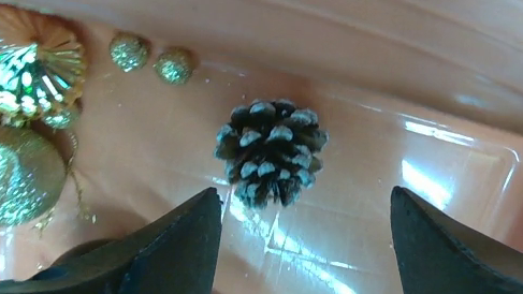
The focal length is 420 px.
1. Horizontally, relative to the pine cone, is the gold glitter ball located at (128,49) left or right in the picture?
Left.
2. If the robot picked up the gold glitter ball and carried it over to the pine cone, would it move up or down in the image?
Down.
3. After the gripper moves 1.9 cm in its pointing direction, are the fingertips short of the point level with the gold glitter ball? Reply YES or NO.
YES.
